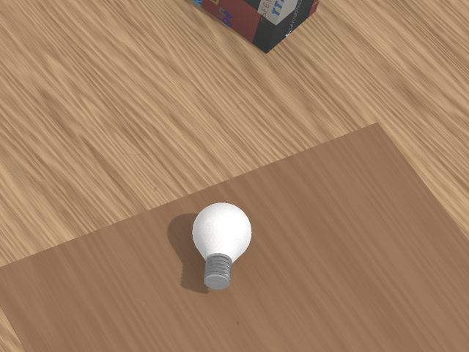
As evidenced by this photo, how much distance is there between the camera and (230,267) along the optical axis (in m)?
0.703

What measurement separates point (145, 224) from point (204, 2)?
17.0 cm

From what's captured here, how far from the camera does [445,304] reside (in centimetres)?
73.8

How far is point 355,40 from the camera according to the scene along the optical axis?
2.773 feet

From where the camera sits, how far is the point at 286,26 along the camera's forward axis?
0.822 m

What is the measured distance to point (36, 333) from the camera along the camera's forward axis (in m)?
0.676

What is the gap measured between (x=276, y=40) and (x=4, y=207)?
207mm

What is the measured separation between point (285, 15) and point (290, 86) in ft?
0.139

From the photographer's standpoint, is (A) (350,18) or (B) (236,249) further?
(A) (350,18)

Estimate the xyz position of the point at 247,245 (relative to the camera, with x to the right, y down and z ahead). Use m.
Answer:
(0.007, 0.037, 0.712)

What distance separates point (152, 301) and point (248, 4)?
20.5cm

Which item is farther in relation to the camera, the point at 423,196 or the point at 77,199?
the point at 423,196

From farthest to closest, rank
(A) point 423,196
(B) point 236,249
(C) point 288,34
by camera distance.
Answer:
(C) point 288,34 → (A) point 423,196 → (B) point 236,249

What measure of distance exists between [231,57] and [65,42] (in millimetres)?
100

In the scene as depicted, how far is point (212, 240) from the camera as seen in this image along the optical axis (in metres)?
0.701

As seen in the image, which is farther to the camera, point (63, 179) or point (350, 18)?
point (350, 18)

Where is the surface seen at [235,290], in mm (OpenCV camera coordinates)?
(1, 61, 716)

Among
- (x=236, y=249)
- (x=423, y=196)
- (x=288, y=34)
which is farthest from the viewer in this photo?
(x=288, y=34)

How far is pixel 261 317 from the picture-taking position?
70.9cm

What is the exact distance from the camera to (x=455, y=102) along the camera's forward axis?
0.831 m

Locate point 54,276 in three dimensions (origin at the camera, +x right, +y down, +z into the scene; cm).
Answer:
(-9.3, 5.2, 69.8)

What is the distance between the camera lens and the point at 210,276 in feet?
2.274

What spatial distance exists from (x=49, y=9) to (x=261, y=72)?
13.4 cm
